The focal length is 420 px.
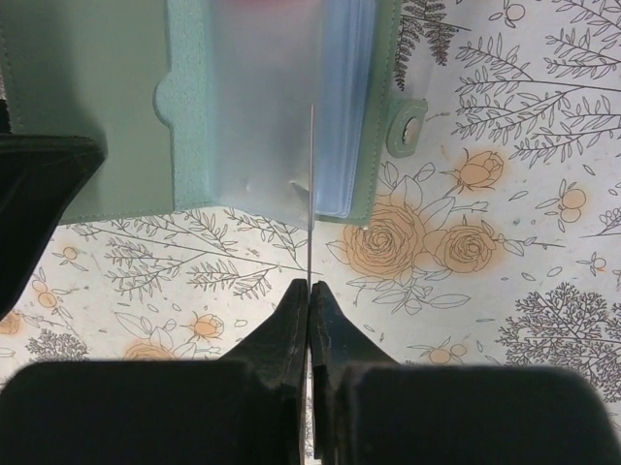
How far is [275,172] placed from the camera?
18.0 centimetres

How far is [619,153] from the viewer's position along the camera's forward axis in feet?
0.592

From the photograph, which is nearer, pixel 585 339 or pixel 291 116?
pixel 291 116

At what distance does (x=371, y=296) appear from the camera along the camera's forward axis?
8.88 inches

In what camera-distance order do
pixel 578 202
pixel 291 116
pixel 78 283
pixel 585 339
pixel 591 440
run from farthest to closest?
pixel 78 283 → pixel 585 339 → pixel 578 202 → pixel 291 116 → pixel 591 440

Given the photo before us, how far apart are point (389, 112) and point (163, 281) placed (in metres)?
0.155

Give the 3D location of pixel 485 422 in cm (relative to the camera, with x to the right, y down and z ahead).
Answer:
(1.3, 1.4, 3.0)

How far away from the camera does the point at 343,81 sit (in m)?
0.167

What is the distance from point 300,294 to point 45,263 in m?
0.200

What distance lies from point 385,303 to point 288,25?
144mm

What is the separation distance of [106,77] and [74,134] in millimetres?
25

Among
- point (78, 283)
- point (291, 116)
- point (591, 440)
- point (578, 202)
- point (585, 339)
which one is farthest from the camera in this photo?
point (78, 283)

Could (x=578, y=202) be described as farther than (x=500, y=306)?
No

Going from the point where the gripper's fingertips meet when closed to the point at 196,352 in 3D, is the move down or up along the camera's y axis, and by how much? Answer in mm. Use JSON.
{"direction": "down", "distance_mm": 54}

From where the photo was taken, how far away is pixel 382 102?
0.182 m

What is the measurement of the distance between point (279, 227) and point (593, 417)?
19.2cm

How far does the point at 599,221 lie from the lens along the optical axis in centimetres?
19.3

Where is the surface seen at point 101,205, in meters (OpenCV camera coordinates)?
(-0.090, -0.011, 0.181)

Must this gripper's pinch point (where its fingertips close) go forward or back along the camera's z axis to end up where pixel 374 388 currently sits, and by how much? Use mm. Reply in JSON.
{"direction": "back", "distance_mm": 117}

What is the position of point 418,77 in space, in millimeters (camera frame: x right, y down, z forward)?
(47, -67, 181)

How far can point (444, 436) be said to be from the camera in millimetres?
30

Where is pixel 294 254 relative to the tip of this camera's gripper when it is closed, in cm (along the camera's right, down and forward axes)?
(-0.8, -0.8, 7.4)

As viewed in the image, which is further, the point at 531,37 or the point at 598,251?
the point at 598,251

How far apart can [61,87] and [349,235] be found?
13.8cm

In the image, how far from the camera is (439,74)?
179mm

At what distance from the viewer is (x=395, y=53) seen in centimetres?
17.8

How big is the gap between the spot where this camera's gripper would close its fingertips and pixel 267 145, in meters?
0.066
